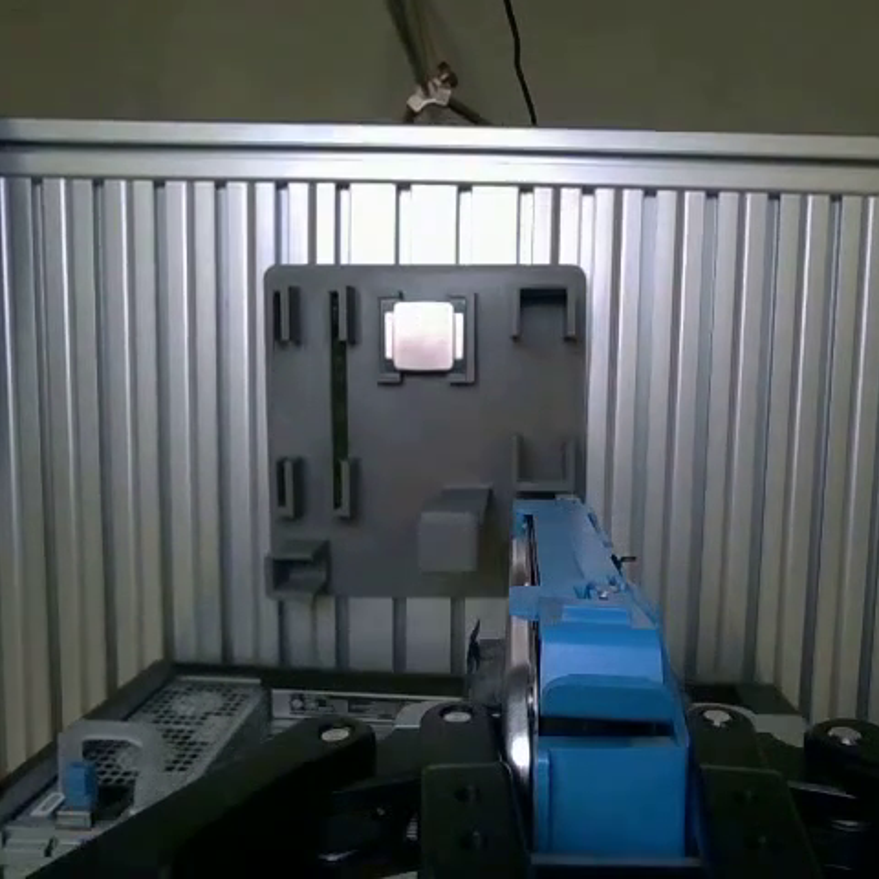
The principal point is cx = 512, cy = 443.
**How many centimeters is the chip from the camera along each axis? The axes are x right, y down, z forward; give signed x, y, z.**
[-5.5, -6.7, 44.6]

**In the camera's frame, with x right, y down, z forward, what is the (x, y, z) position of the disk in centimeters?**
[1.0, 2.6, 10.6]

